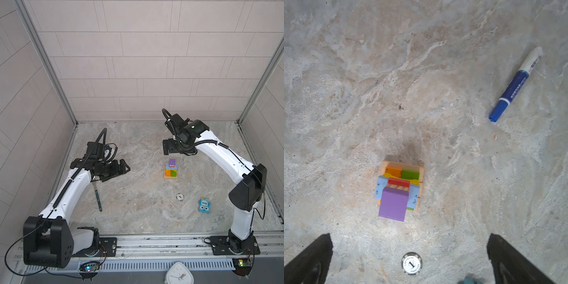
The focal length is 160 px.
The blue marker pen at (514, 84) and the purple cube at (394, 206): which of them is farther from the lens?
the blue marker pen
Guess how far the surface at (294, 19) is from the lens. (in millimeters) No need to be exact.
278mm
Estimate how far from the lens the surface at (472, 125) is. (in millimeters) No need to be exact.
302mm
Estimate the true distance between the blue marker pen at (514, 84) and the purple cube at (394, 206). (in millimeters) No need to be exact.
266mm
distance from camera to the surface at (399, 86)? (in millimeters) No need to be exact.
292mm
